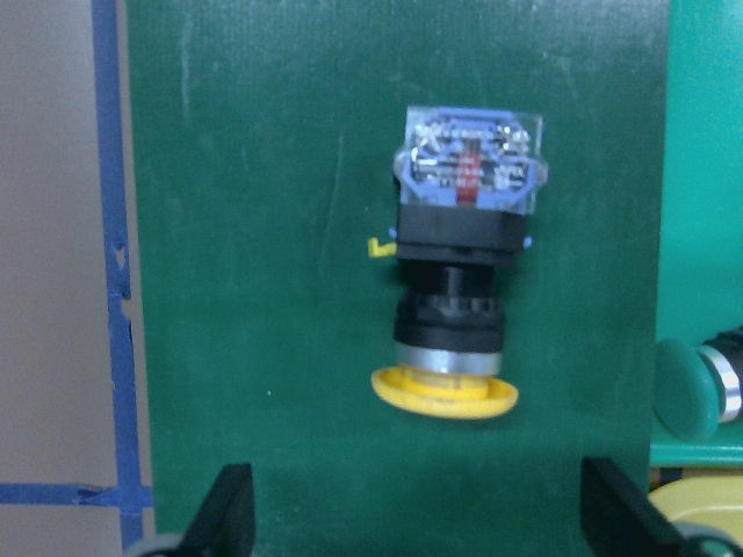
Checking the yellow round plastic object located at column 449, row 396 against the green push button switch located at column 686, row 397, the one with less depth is the yellow round plastic object.
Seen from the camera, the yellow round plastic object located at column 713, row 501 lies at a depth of 8.1 inches.
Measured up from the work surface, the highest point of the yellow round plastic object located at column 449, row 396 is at 0.9 inches.
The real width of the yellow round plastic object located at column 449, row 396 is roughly 0.5 inches.
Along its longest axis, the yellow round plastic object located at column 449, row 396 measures 1.5 inches.
